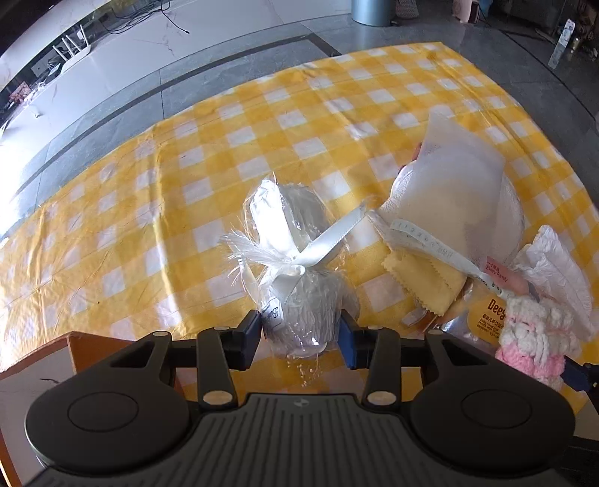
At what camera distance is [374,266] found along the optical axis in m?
0.228

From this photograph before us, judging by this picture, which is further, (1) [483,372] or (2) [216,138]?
(2) [216,138]

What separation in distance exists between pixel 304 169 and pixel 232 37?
1312 millimetres

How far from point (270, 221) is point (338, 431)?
11.9 cm

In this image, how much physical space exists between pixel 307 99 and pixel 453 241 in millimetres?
240

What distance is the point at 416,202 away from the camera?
196 mm

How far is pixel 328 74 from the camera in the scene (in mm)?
323

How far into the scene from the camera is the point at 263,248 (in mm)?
156

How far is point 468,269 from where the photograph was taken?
0.545ft

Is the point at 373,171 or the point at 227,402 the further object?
the point at 373,171

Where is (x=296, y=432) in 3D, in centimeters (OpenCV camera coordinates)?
(-0.1, 3.9, 5.1)

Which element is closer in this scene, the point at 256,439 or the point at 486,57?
the point at 256,439

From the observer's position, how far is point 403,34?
3.382 ft

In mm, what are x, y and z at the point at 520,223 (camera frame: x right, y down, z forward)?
(198, -24, 196)

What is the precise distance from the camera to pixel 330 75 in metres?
0.323

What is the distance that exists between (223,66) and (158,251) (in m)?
1.099

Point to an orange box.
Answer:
(89, 344)

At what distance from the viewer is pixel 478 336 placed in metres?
0.176

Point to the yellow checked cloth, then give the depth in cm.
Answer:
[261,124], 29.5 cm
